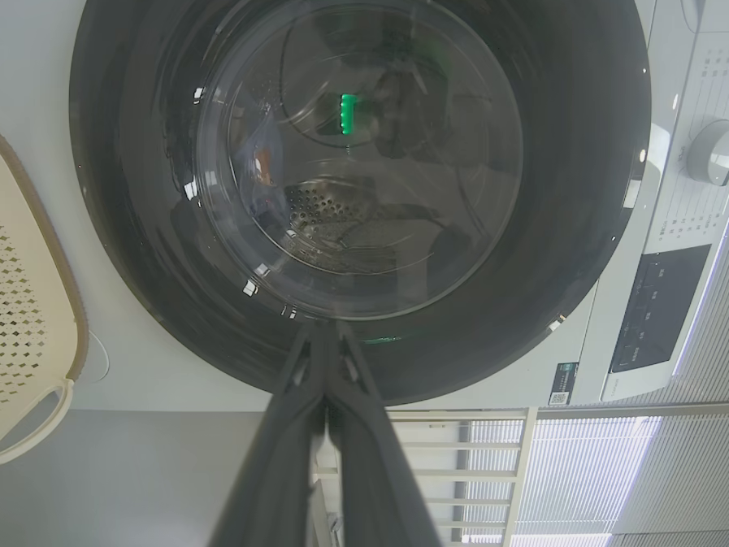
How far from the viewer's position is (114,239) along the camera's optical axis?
0.356 m

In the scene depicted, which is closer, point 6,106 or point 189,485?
point 6,106

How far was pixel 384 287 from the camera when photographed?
1.369ft

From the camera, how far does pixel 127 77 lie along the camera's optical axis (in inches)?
12.13

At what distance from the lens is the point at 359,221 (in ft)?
1.313

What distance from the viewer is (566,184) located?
351 mm

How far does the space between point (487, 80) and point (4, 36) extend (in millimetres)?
423

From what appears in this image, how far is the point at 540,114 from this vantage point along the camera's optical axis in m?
0.337

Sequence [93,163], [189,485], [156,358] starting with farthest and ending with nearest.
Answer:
1. [189,485]
2. [156,358]
3. [93,163]

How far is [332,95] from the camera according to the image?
1.165 ft

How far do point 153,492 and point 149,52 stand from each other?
81.9cm

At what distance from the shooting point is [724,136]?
0.354 meters

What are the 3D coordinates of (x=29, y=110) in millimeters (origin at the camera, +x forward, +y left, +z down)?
(345, 314, -155)

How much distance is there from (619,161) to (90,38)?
1.433ft

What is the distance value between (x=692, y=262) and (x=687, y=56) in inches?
8.06

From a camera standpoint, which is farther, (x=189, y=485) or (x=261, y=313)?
(x=189, y=485)

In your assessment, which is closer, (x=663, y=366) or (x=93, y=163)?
(x=93, y=163)

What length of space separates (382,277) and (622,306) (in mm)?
263

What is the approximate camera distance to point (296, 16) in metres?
0.331

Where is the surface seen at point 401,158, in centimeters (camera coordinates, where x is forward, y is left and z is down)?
(37.5, -3.5, -10.7)

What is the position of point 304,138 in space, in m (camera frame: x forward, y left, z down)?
(0.369, 0.056, -0.126)

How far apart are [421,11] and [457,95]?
2.84 inches

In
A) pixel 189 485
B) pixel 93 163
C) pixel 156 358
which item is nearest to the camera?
pixel 93 163
